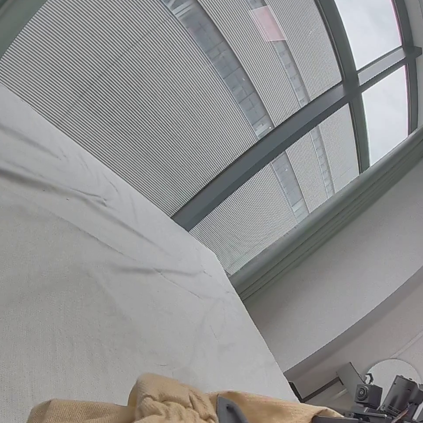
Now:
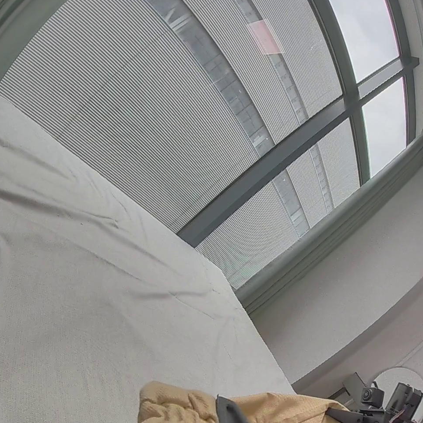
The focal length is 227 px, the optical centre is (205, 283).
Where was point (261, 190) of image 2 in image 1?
[257, 174]
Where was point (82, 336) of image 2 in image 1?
[56, 299]
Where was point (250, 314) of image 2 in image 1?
[244, 300]
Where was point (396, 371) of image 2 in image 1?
[391, 363]
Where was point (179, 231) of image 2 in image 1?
[173, 215]
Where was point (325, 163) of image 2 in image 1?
[326, 149]
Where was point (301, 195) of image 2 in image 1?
[302, 181]
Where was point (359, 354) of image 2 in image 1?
[354, 344]
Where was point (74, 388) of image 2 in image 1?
[42, 346]
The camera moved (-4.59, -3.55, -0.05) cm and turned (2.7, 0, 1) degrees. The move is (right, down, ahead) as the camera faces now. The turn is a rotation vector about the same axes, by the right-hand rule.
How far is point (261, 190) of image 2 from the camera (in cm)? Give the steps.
Match in image 1: (257, 174)
Lens distortion: too large to triangulate
Depth by eye ≈ 142.4 cm
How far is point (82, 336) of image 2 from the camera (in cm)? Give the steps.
Match in image 1: (56, 299)
Lens distortion: too large to triangulate
Depth by eye ≈ 31.4 cm
